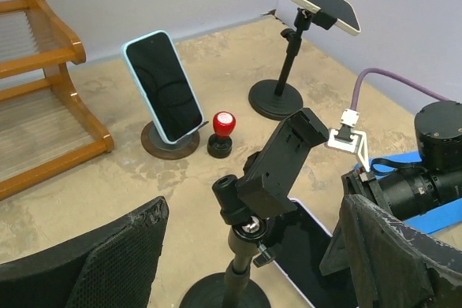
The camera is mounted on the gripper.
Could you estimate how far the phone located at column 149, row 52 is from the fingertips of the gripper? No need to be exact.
375 mm
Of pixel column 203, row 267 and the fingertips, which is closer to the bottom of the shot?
pixel column 203, row 267
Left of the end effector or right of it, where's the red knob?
left
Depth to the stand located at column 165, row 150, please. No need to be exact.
535 mm
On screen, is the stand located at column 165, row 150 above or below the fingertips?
above
